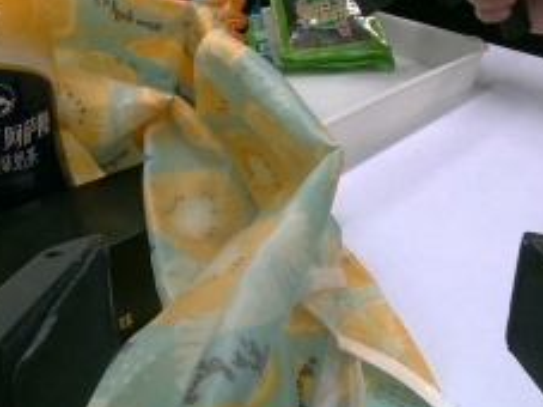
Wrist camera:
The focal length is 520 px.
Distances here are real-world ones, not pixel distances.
Going straight from the spot at column 410, row 290 to the spot at column 178, row 41 covers 171 mm.
The distance from the camera to the spot at column 178, row 41 comes out to 236 mm.
From where the picture was taken, the spot at column 206, row 209 is about 213 mm away.
In the real scene, the spot at column 436, row 142 and the spot at column 206, row 209 are separated by 275 mm, point to point.
The depth at the spot at column 436, row 142 is 429 mm.
The depth of the spot at column 104, row 82 is 230 mm.
Of the pair the spot at column 125, row 49 and the spot at column 410, row 290, the one farther out is the spot at column 410, row 290.
